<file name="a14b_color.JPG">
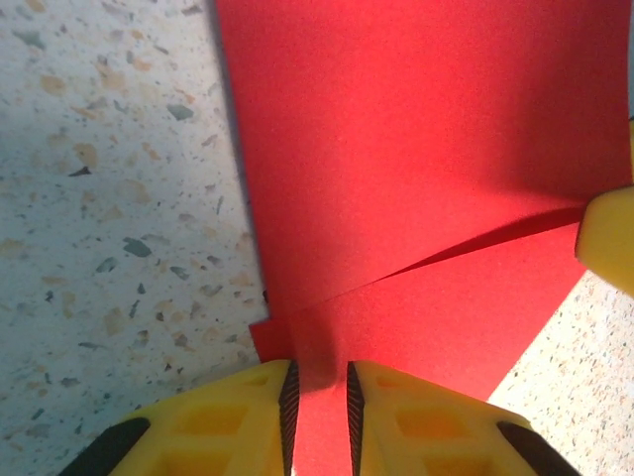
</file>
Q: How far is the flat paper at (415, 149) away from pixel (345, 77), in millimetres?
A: Straight line: 24 mm.
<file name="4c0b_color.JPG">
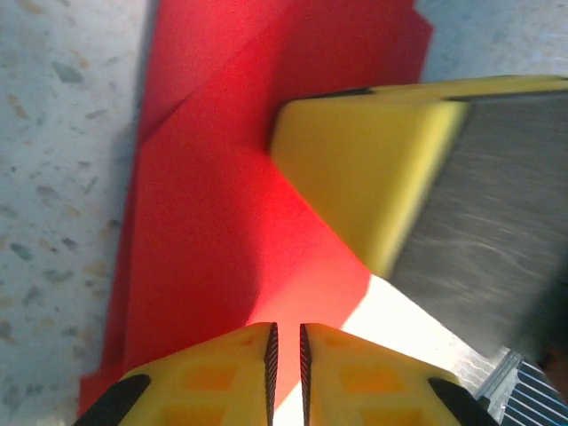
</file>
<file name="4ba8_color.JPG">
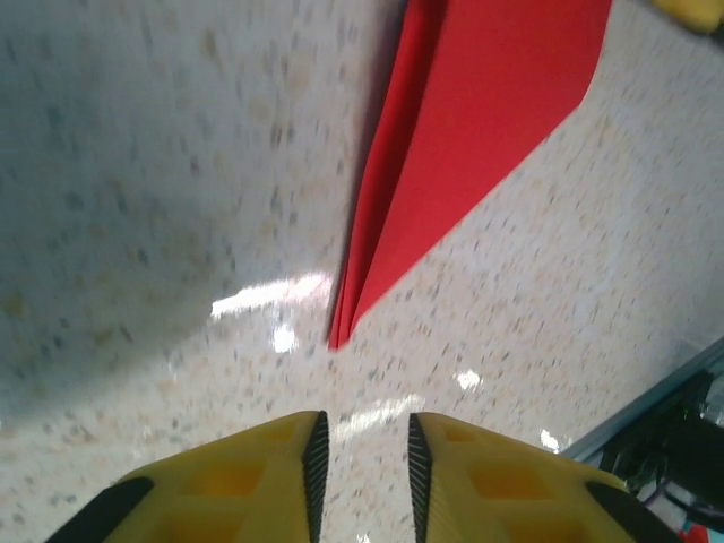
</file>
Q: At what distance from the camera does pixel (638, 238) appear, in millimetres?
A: 247 mm, roughly.
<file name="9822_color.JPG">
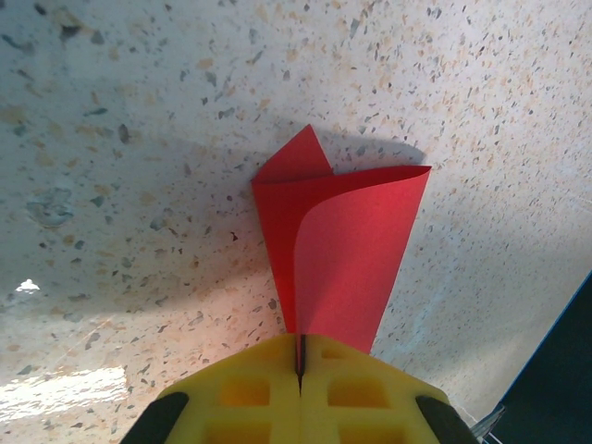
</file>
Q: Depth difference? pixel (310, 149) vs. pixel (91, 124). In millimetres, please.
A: That's about 34 mm.
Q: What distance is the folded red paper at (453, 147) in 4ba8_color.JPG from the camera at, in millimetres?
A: 140 mm from the camera.
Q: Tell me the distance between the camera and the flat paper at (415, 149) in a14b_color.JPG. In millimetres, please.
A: The flat paper at (415, 149) in a14b_color.JPG sits about 90 mm away.
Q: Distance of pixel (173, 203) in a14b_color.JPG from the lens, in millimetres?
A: 74 mm.
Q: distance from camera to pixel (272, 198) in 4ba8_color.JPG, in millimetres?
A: Roughly 110 mm from the viewpoint.
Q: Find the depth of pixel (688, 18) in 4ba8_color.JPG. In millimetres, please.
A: That's 139 mm.
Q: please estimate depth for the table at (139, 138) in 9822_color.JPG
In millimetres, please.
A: Around 73 mm.
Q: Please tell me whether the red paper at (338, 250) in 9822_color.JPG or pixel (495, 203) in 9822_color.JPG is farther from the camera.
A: Pixel (495, 203) in 9822_color.JPG is more distant.
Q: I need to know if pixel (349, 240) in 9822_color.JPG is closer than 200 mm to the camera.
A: Yep
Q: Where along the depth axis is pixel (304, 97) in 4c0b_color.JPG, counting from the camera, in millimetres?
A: Looks like 88 mm.
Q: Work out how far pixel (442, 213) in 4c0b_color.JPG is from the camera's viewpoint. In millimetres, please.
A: That's 62 mm.
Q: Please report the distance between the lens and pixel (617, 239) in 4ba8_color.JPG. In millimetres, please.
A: The camera is 231 mm from pixel (617, 239) in 4ba8_color.JPG.
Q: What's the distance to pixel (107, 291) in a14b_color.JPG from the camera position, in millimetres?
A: Close to 71 mm.
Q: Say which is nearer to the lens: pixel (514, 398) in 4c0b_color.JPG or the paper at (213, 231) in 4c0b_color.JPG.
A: The paper at (213, 231) in 4c0b_color.JPG is closest.
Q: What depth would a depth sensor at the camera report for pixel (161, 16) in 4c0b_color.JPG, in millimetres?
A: It's 61 mm away.
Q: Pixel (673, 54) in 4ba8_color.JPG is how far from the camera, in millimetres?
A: Roughly 205 mm from the viewpoint.
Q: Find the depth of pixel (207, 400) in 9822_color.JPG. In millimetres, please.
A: About 61 mm from the camera.
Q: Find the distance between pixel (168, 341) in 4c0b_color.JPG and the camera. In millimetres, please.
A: Close to 84 mm.
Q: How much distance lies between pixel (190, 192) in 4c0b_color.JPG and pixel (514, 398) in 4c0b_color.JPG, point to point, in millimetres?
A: Somewhere around 713 mm.
